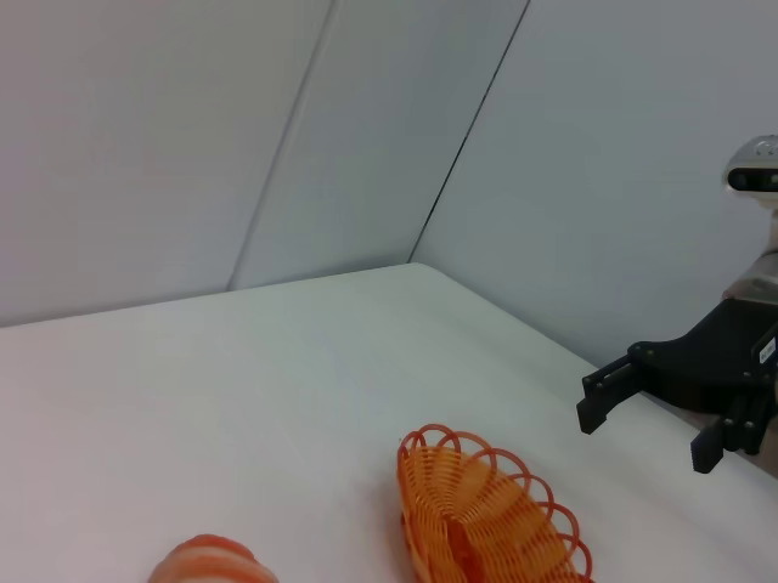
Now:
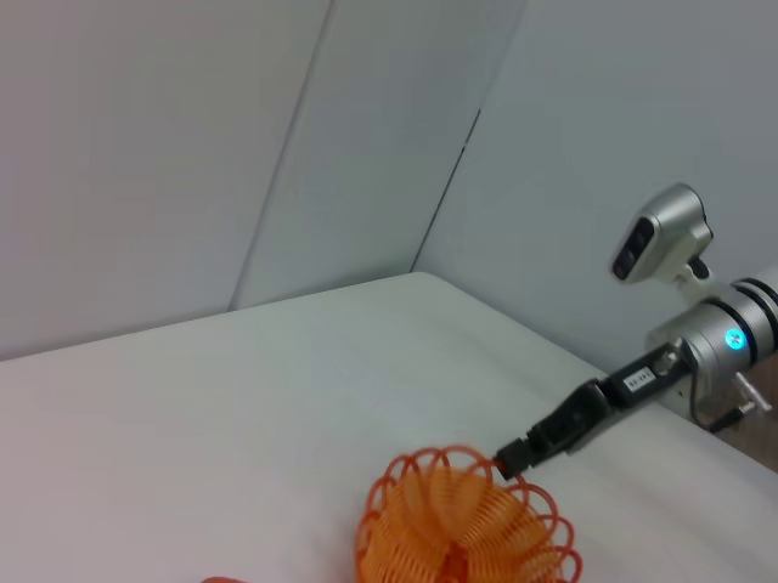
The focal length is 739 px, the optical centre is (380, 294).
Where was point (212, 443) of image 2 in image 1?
[208, 415]
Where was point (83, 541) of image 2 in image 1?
[80, 500]
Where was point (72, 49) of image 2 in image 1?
[84, 18]
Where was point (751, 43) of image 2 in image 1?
[752, 44]
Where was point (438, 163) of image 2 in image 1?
[439, 155]
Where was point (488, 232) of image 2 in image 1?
[486, 226]
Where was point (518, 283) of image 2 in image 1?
[515, 277]
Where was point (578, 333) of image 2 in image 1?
[572, 328]
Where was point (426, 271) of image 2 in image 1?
[423, 262]
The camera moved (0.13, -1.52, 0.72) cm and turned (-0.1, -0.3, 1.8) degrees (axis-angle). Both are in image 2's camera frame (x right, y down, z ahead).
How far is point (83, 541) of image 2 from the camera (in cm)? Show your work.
Same point in image 1: (80, 500)
Lens distortion: small
With the camera's turn undone = (80, 500) rotated by (0.1, 0.3, -1.8) degrees = (91, 507)
Parallax in y = 507 - 541 = -34 px
Pixels from centre = 507 - 294 = 213 px
Depth = (focal length × move down - pixels from centre × move ahead) / parallax = (739 × (-1.52) - 213 × 0.72) / (-34) = (-1123.28 - 153.36) / (-34) = -1276.64 / (-34) = 37.5 cm
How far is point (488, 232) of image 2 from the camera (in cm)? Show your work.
Same point in image 1: (486, 226)
Lens distortion: small
With the camera's turn undone = (486, 226) rotated by (0.1, 0.3, -1.8) degrees = (488, 221)
Parallax in y = 221 - 232 = -11 px
Pixels from centre = 221 - 294 = -73 px
Depth = (focal length × move down - pixels from centre × move ahead) / parallax = (739 × (-1.52) - (-73) × 0.72) / (-11) = (-1123.28 - (-52.56)) / (-11) = -1070.72 / (-11) = 97.3 cm
